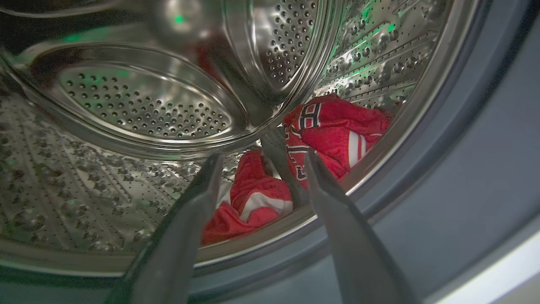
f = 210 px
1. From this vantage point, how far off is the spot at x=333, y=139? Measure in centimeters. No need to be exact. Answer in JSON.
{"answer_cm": 25}
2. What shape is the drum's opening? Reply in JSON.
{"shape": "round"}
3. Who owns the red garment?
I can't tell from the photo who owns it.
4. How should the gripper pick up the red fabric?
Pinch a loose fold firmly and lift it out slowly so it doesn't snag on the drum.
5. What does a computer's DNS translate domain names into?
IP addresses
